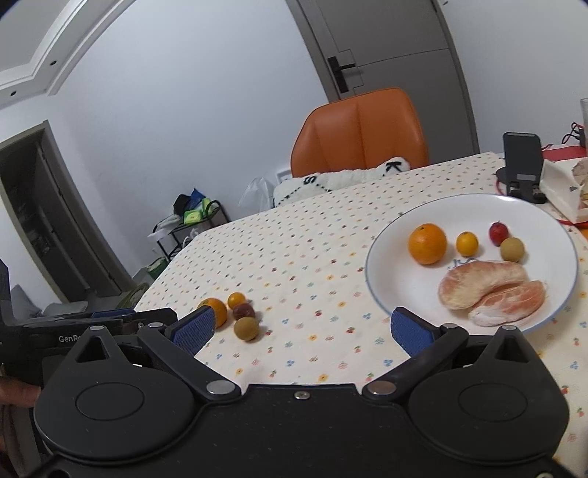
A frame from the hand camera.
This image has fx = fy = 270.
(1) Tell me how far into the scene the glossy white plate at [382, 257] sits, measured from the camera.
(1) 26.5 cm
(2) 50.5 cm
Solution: 1
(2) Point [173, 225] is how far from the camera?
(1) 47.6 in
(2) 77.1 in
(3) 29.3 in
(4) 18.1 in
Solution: 2
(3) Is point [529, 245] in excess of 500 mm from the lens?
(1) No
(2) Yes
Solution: 1
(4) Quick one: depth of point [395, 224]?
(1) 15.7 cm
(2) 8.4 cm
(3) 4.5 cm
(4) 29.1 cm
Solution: 4
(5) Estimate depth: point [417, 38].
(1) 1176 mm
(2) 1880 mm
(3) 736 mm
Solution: 1
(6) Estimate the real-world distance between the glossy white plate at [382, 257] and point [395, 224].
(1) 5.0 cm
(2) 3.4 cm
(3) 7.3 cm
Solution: 1
